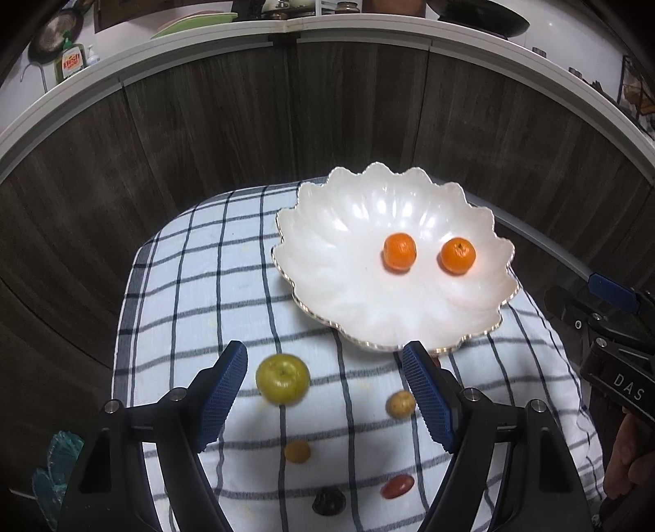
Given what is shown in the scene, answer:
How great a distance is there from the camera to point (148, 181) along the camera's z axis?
0.396 m

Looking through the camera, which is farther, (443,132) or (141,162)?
(443,132)

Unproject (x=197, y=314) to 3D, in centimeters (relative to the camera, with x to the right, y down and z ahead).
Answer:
(-15.1, 4.4, 27.1)

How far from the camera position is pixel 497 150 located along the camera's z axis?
38.8 centimetres

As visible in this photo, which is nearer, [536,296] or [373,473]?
[373,473]

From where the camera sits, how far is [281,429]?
200 mm

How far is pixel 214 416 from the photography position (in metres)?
0.073

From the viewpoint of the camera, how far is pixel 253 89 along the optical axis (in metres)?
0.479

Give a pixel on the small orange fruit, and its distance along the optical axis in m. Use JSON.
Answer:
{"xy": [298, 451], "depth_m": 0.173}

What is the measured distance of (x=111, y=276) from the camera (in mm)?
406

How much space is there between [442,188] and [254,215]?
289mm

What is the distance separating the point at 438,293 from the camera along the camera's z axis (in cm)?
27.8

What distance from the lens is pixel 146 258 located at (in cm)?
32.2

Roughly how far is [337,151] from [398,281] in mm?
510

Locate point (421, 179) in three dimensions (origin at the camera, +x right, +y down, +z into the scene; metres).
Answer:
(0.145, -0.147, 0.333)

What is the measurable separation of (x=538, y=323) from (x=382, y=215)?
276 mm

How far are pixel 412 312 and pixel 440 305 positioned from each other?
36 millimetres

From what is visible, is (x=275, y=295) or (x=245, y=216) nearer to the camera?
(x=275, y=295)
